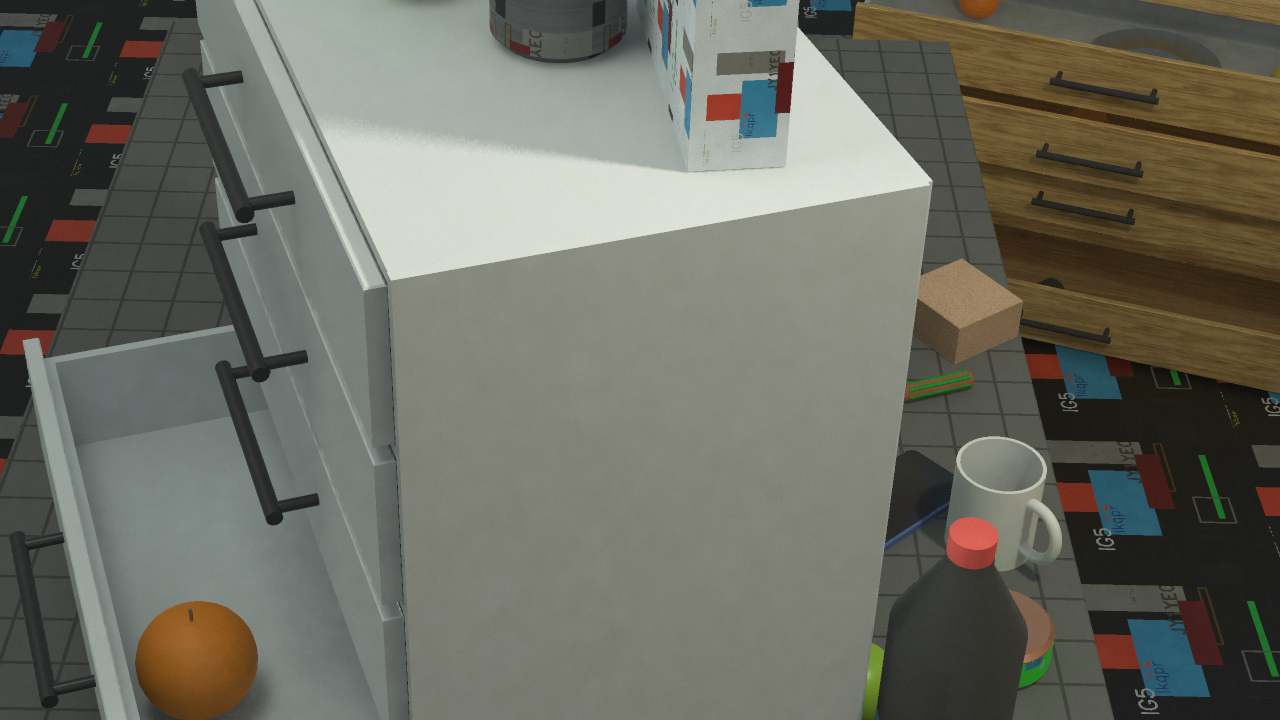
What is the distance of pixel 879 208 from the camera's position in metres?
1.12

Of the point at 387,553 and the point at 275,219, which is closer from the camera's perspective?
the point at 387,553

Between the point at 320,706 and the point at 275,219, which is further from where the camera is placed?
the point at 320,706

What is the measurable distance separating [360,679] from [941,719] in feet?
1.30

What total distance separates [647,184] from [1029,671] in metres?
0.66

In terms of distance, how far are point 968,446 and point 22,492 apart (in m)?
0.79

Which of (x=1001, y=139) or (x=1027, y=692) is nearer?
(x=1027, y=692)

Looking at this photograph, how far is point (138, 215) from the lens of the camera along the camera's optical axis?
2.11m

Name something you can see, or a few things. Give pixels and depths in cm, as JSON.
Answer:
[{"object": "box", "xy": [964, 312], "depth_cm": 194.8}, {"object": "screwdriver", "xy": [938, 385], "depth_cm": 190.5}]

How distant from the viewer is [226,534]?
1554 mm

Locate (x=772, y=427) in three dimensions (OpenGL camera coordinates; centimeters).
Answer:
(7.4, -3.8, -118.4)

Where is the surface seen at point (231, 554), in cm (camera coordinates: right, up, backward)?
(-29.7, -14.1, -153.7)

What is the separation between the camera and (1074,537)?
312.4 centimetres

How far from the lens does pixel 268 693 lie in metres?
1.43

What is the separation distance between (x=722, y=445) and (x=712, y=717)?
8.62 inches

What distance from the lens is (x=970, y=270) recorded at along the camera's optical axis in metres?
2.00

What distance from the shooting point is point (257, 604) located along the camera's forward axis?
58.89 inches

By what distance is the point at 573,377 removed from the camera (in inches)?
43.80
